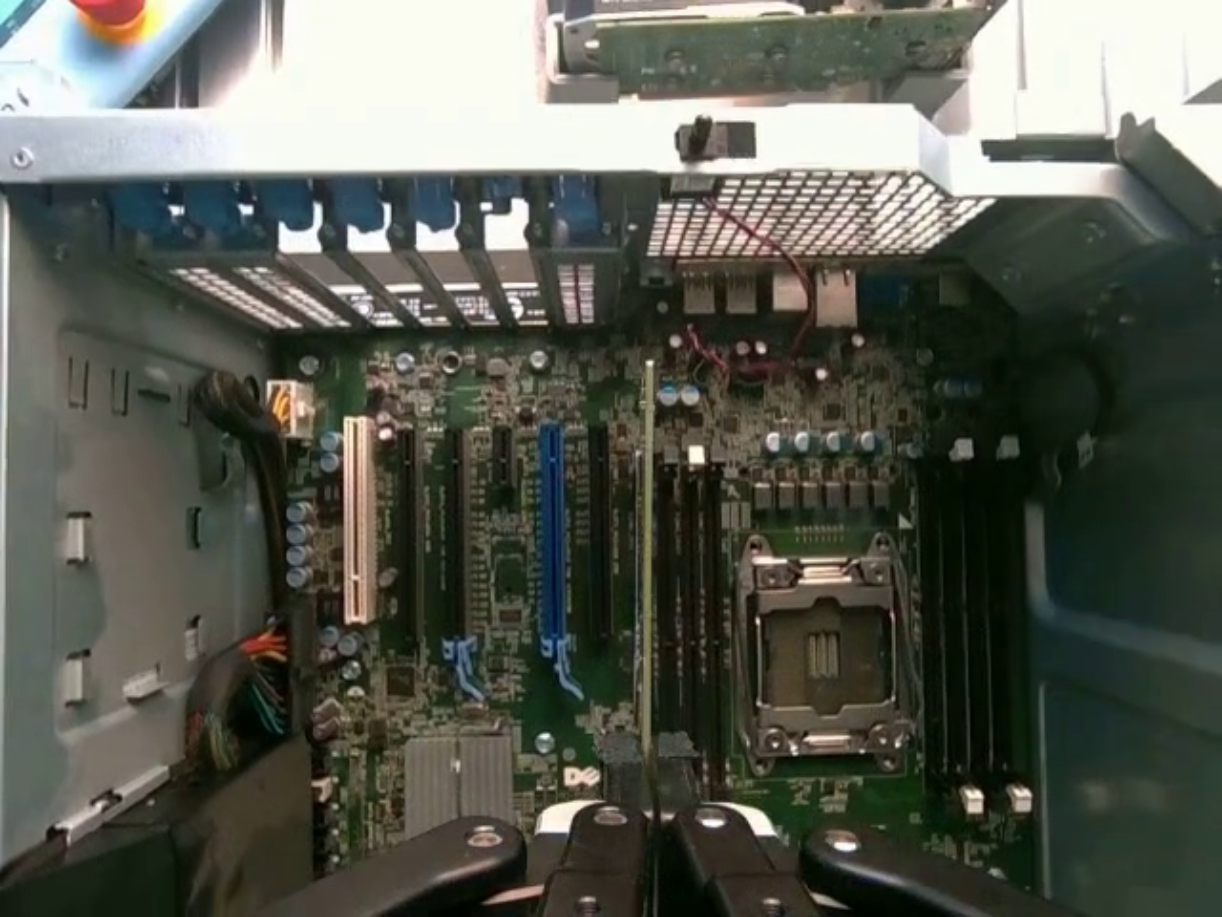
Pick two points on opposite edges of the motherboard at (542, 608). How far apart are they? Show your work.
Physical size ≈ 25.8 cm
Edges: (317, 615), (915, 598)
Apparent size = √((915 - 317)² + (615 - 598)²) = 598 px
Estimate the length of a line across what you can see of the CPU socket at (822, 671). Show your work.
Physical size ≈ 8.3 cm
Edges: (821, 559), (824, 754)
Apparent size = √((824 - 821)² + (754 - 559)²) = 195 px
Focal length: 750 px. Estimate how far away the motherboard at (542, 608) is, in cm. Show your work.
Depth = focal length · physical size / apparent size = 750 · 25.8 / 598 = 32.4 cm
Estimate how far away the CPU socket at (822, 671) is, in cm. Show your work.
Depth = focal length · physical size / apparent size = 750 · 8.3 / 195 = 31.9 cm
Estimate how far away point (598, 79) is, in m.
0.311
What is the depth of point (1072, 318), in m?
0.283
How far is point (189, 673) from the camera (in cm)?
25.9
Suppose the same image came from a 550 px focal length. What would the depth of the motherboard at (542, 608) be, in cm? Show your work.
Depth = focal length · physical size / apparent size = 550 · 25.8 / 598 = 23.7 cm
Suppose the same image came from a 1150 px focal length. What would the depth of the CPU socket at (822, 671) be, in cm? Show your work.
Depth = focal length · physical size / apparent size = 1150 · 8.3 / 195 = 48.9 cm
